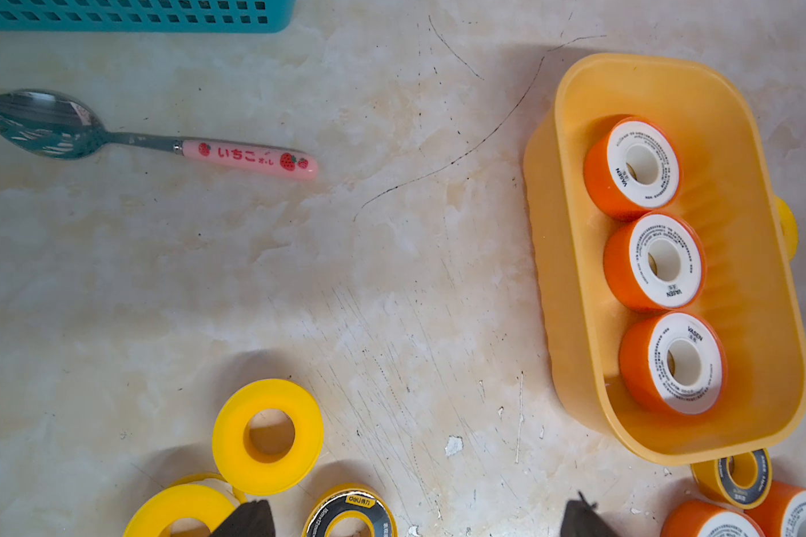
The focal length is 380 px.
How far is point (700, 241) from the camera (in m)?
0.290
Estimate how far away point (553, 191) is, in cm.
24.4
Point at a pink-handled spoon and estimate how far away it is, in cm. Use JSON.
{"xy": [153, 141], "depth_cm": 23.5}
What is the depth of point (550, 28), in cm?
32.0
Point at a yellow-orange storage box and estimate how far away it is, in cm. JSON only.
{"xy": [556, 289], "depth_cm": 25.1}
